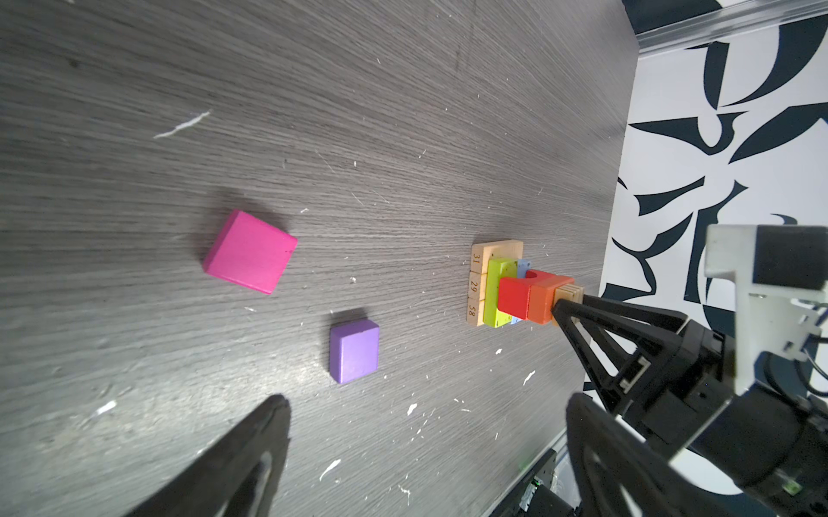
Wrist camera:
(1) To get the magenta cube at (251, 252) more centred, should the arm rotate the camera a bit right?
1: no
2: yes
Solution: 1
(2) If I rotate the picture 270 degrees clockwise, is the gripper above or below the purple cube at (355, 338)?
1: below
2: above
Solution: 2
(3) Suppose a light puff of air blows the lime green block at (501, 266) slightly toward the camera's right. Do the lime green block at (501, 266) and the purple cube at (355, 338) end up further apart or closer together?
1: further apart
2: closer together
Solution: 1
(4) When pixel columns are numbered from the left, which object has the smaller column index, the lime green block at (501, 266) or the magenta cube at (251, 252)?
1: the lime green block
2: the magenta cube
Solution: 2
